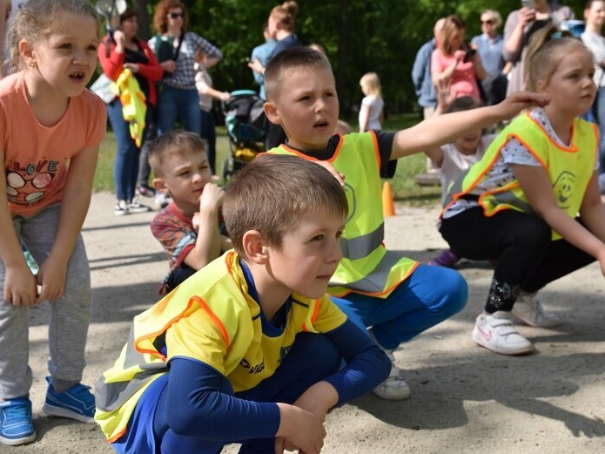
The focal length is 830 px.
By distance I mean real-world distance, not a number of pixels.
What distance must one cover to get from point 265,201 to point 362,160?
1111 millimetres

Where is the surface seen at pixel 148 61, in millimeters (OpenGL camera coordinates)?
(-1444, 1550, -7814)

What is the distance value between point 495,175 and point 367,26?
109 ft

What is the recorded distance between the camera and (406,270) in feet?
10.2

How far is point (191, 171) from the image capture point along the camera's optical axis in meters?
3.73

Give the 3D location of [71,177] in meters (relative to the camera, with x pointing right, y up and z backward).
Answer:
(-0.83, 0.18, -3.01)

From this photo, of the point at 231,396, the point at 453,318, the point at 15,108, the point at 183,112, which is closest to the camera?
the point at 231,396

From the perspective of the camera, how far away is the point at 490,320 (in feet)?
12.4

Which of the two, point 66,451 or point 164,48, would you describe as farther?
point 164,48

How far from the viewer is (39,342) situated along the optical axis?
3.93 metres

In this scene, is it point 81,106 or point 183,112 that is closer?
point 81,106

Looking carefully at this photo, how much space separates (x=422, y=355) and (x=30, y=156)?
1.89m

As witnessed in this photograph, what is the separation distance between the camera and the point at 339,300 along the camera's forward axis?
10.1ft

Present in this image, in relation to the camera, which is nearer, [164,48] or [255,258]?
[255,258]

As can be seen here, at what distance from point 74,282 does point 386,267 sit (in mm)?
1139

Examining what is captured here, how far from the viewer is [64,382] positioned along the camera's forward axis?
120 inches

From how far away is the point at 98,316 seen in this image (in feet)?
14.3

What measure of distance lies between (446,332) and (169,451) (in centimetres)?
217

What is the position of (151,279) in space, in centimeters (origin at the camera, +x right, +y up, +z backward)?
(-94, -32, -516)

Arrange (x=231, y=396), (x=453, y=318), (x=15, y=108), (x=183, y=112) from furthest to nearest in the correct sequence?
(x=183, y=112) > (x=453, y=318) > (x=15, y=108) > (x=231, y=396)

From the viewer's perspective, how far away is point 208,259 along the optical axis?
3.42 metres

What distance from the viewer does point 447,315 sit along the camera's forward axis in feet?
10.2

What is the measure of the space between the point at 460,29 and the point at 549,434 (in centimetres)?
596
